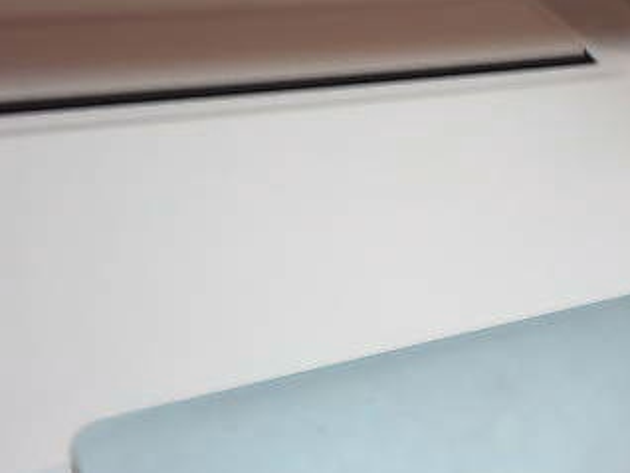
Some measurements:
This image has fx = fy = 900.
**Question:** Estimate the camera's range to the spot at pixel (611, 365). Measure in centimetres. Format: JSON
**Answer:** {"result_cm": 30.1}

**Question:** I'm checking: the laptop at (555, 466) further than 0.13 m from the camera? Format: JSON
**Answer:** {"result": true}

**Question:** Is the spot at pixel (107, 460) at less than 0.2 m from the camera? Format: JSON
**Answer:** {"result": false}

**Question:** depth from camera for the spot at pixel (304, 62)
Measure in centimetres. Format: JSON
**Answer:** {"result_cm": 50.1}

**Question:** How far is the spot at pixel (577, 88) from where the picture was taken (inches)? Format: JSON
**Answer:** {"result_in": 20.1}

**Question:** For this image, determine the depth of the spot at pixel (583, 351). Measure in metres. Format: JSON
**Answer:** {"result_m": 0.305}

